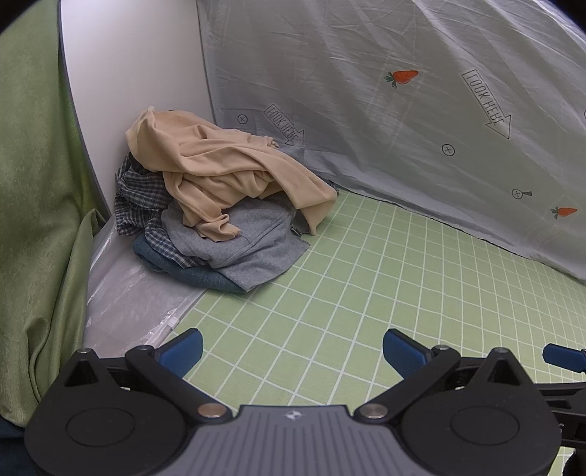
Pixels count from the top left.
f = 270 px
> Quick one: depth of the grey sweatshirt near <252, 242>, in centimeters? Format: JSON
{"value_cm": 40.9}
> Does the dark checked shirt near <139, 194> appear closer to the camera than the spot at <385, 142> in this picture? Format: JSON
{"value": true}
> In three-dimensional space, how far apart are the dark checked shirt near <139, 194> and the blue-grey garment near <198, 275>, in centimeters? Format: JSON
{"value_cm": 19.4}
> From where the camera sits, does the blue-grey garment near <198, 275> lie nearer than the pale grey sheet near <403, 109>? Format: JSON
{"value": true}
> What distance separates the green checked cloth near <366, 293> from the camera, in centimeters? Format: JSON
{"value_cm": 40.2}
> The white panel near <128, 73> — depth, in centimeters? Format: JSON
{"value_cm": 38.1}
